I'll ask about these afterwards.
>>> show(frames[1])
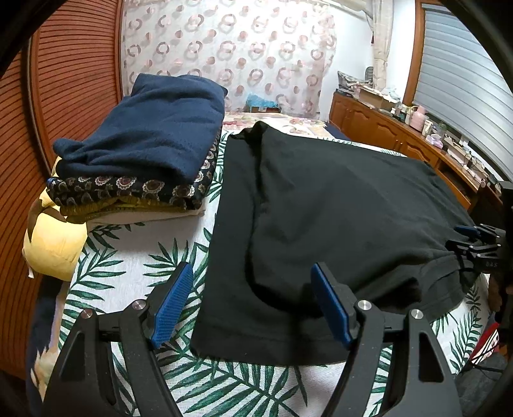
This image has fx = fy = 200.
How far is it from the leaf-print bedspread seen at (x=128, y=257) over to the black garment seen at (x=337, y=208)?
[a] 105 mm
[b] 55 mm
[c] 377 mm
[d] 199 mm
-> [d] 199 mm
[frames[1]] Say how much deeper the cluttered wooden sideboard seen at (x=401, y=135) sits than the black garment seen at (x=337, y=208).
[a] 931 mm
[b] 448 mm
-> [a] 931 mm
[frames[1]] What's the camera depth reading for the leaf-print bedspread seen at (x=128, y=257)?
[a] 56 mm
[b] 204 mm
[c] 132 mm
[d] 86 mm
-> [c] 132 mm
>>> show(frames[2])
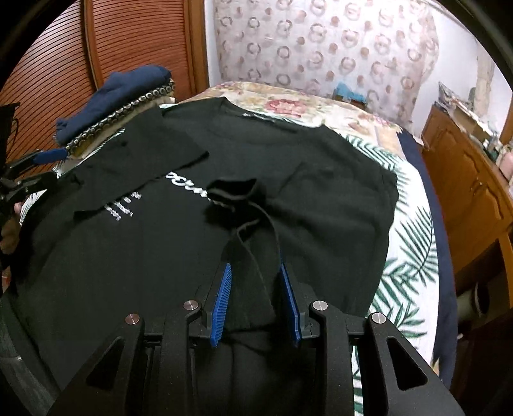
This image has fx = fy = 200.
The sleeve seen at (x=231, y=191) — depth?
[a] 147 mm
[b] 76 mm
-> [a] 147 mm
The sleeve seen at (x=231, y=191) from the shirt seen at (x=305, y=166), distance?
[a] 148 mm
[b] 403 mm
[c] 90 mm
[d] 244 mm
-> [c] 90 mm
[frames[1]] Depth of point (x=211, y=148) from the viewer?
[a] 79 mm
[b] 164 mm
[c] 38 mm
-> [b] 164 mm
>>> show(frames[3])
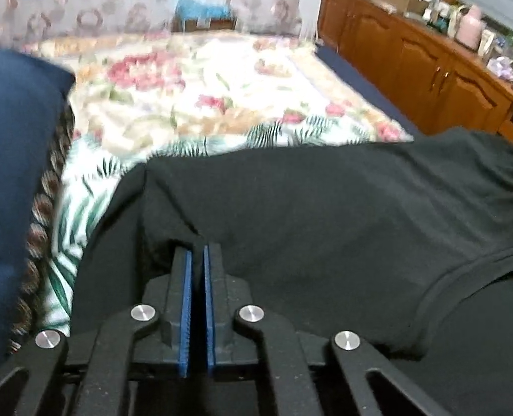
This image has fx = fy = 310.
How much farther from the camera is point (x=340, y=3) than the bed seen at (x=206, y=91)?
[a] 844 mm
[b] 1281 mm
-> [a] 844 mm
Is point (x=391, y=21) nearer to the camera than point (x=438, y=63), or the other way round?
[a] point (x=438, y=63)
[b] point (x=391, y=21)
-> [a] point (x=438, y=63)
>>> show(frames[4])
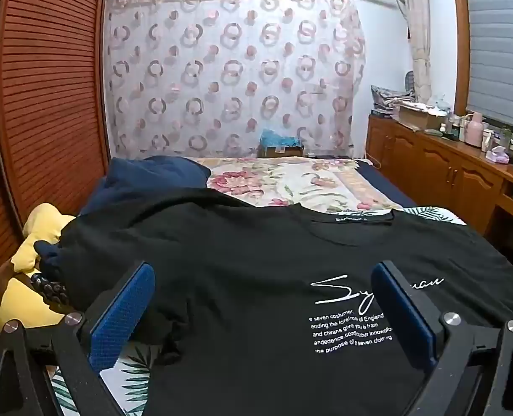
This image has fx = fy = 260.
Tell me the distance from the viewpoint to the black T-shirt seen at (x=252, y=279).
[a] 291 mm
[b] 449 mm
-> [a] 291 mm
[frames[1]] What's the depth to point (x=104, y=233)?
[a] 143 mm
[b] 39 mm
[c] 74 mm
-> [a] 143 mm
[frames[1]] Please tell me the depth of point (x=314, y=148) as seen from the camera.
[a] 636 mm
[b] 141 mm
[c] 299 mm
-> [c] 299 mm
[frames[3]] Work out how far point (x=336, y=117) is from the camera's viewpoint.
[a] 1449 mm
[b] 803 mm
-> [b] 803 mm
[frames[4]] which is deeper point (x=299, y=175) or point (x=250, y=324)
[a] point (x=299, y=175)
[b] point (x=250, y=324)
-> [a] point (x=299, y=175)
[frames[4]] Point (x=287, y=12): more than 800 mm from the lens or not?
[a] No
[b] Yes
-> [b] Yes
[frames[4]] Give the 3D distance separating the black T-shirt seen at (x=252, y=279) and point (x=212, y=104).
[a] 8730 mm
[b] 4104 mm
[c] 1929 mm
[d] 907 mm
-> [c] 1929 mm
